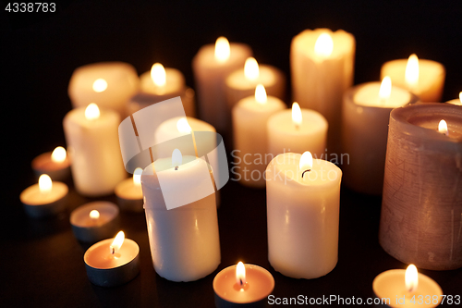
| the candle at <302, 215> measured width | 1.9 in |
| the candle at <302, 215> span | 3.3 in |
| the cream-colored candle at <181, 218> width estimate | 1.8 in |
